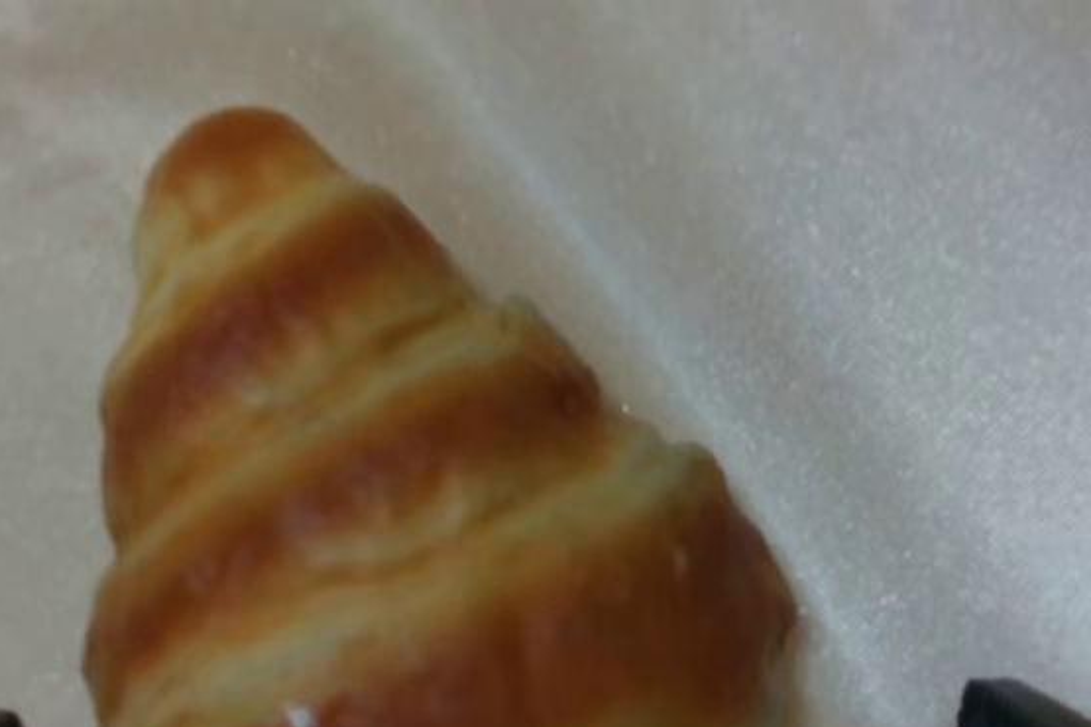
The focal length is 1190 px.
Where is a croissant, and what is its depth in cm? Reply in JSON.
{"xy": [421, 590], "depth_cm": 11.0}
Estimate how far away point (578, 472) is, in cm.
11.8
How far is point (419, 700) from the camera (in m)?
0.107
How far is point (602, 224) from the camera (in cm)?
15.1
